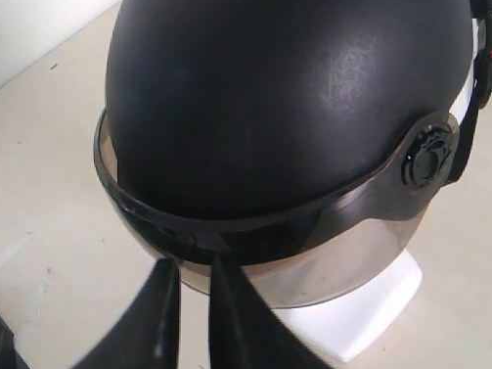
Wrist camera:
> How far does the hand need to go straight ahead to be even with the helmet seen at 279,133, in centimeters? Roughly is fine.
12 centimeters
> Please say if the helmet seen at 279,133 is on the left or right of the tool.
right
